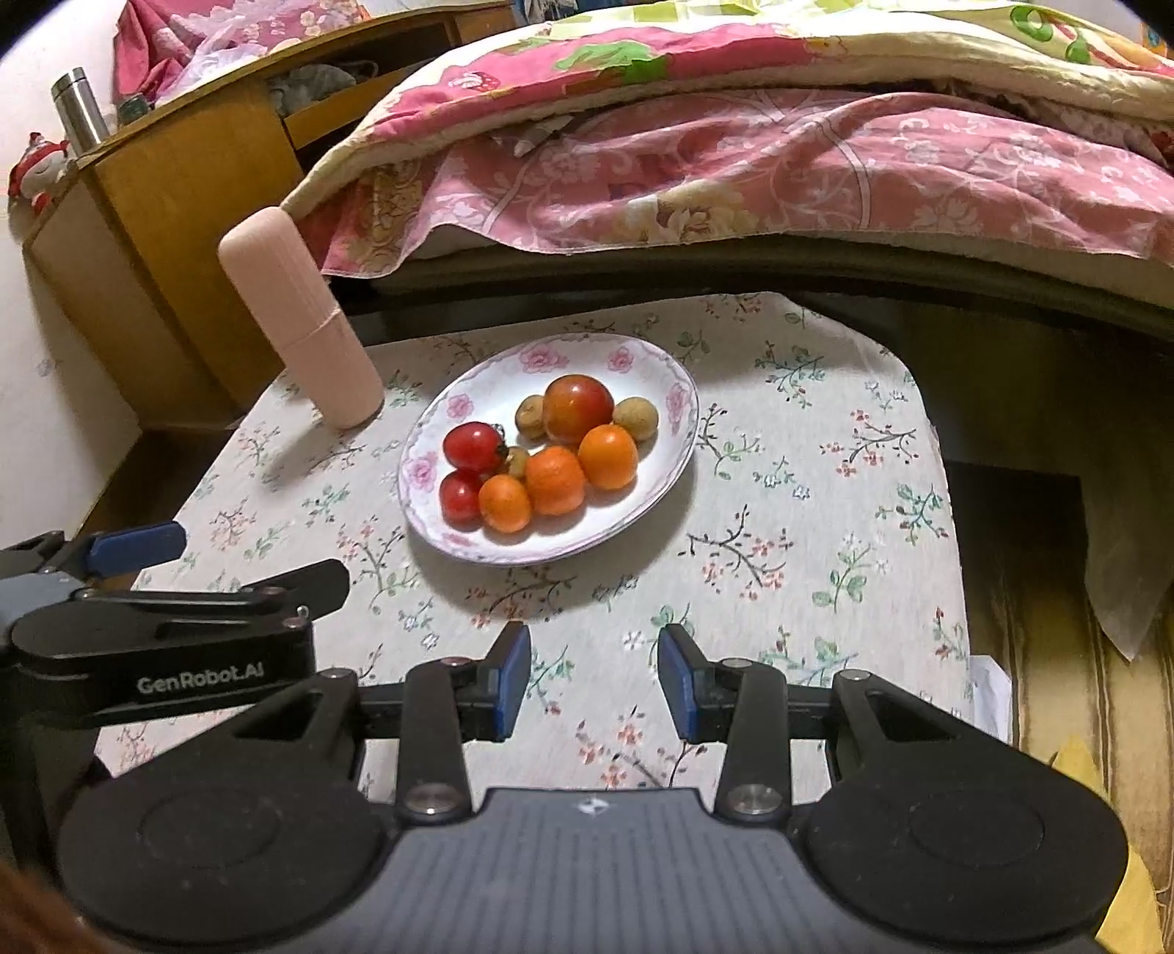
Turn this picture upside down. Is the orange seen at 556,481 then on the left or right of the tall ribbed pink cylinder seen at 266,260?
=> Left
If a robot mixed up left and right and fetched what it thought was the left one of the tall ribbed pink cylinder seen at 266,260 and the orange seen at 556,481 in this image, which would it bring, the orange seen at 556,481 or the tall ribbed pink cylinder seen at 266,260?
=> The orange
